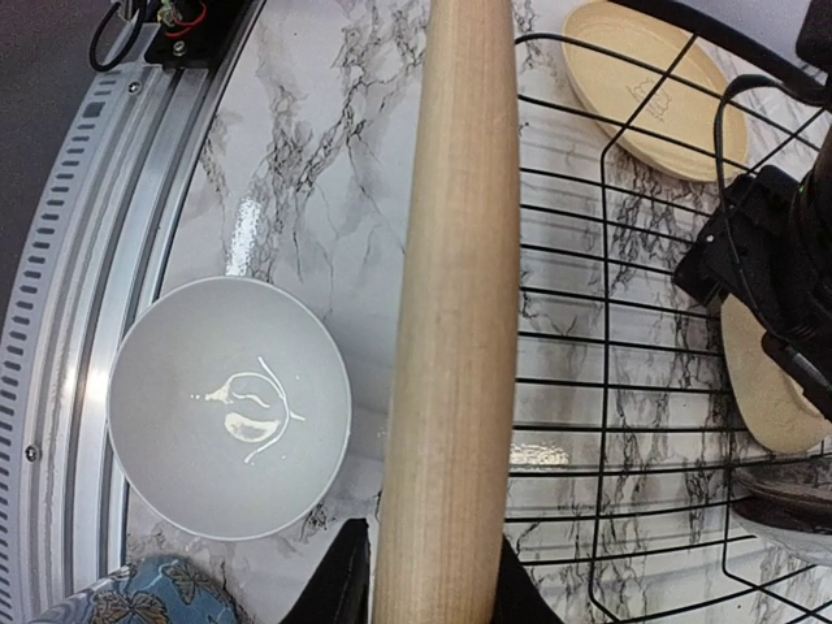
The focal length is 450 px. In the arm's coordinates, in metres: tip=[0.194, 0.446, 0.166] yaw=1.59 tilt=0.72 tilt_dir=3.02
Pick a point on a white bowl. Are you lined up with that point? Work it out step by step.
White bowl: pixel (229, 406)
Spot straight below the gripper: (415, 532)
Offset right in the picture ≈ -0.083 m
Offset up in the picture ≈ 0.032 m
Picture right, in the arm's axes = (cos(yaw), sin(yaw)) = (cos(1.59), sin(1.59)) = (-0.019, 1.000)
Picture up, in the arm's axes = (-sin(yaw), cos(yaw)) = (-1.000, -0.019)
Move = offset right × picture right + offset up × picture up = -0.083 × (-0.019, 1.000) + 0.032 × (-1.000, -0.019) = (-0.030, -0.084) m
Goal = tip + move = (0.194, 0.446) + (-0.030, -0.084) = (0.164, 0.362) m
Distance to move = √((-0.030)² + (-0.084)²) = 0.089 m
Lined up (within 0.02 m)? 0.089 ≥ 0.02, so no
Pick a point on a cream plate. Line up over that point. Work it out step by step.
Cream plate: pixel (611, 85)
Spot straight below the gripper: (415, 532)
Offset right in the picture ≈ 0.196 m
Offset up in the picture ≈ 0.293 m
Picture right, in the arm's axes = (cos(yaw), sin(yaw)) = (cos(1.59), sin(1.59)) = (-0.019, 1.000)
Picture up, in the arm's axes = (-sin(yaw), cos(yaw)) = (-1.000, -0.019)
Move = offset right × picture right + offset up × picture up = 0.196 × (-0.019, 1.000) + 0.293 × (-1.000, -0.019) = (-0.297, 0.190) m
Goal = tip + move = (0.194, 0.446) + (-0.297, 0.190) = (-0.103, 0.636) m
Distance to move = √((-0.297)² + 0.190²) = 0.353 m
Lined up before the move (within 0.02 m)? 0.353 ≥ 0.02, so no
